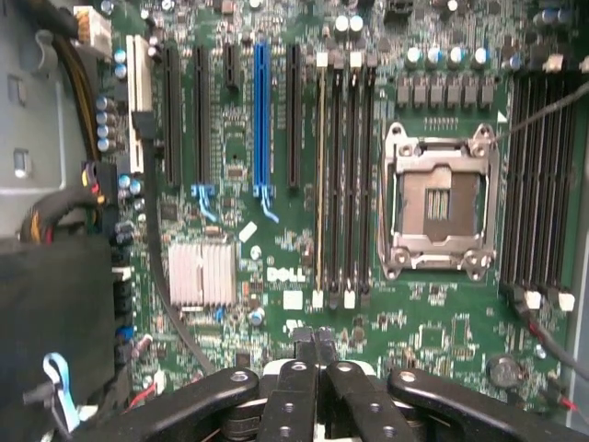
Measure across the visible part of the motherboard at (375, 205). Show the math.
Actual size ≈ 31.0 cm
Opposite edges: (121, 205), (578, 205)
Size in pixels = 578 − 121 = 457 px
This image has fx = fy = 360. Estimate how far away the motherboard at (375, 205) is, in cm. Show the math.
Distance from the camera = focal length × actual size / size in pixels = 360 × 31.0 / 457 = 24.4 cm
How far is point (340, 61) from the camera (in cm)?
21.8
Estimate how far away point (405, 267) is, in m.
0.247
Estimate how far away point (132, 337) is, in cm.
26.8
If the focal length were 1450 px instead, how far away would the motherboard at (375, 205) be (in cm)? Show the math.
Distance from the camera = focal length × actual size / size in pixels = 1450 × 31.0 / 457 = 98.4 cm
